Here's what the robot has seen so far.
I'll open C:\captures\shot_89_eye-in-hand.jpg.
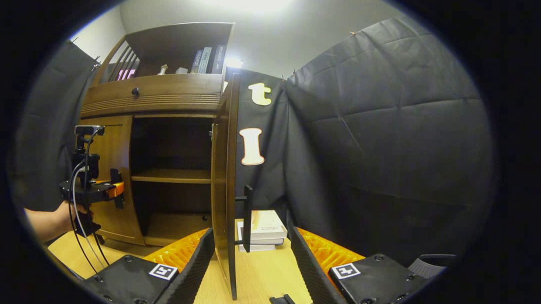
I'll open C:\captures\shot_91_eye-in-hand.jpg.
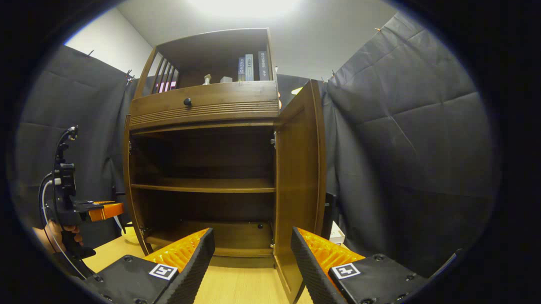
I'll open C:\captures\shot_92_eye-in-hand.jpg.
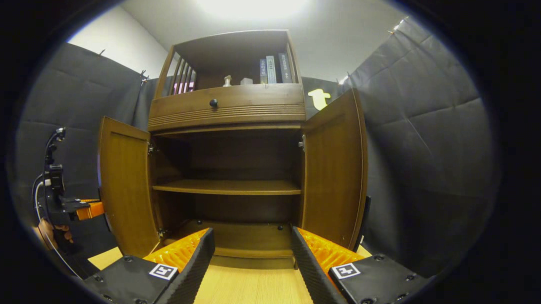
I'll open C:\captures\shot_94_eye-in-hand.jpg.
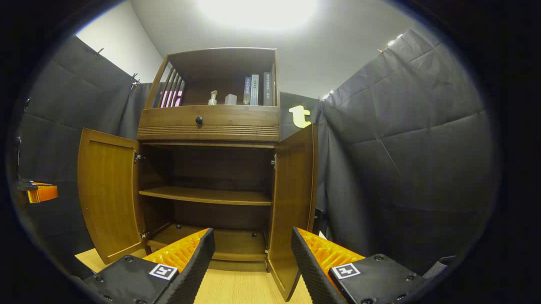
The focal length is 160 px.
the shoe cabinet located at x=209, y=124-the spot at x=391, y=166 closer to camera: the shoe cabinet located at x=209, y=124
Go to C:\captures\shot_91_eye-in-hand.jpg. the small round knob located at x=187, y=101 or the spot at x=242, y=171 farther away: the spot at x=242, y=171
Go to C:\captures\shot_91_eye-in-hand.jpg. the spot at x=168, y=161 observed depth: 0.70 meters
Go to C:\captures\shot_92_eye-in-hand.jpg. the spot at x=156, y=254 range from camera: 0.07 meters
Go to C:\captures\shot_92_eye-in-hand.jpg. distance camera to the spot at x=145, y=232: 0.35 meters
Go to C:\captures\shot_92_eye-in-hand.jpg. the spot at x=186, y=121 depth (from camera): 0.46 meters
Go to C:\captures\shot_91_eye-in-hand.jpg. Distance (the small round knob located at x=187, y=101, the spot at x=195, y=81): 0.53 meters
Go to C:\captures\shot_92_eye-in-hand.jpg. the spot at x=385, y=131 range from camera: 0.78 meters
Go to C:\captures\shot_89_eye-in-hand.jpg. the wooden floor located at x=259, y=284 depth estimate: 0.35 meters
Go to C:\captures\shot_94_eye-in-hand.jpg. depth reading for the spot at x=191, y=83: 0.89 meters
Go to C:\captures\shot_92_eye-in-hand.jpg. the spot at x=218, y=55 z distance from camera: 0.70 meters
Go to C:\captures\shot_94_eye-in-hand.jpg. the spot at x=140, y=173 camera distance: 0.46 meters
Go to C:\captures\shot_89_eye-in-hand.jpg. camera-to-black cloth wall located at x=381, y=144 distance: 0.56 meters
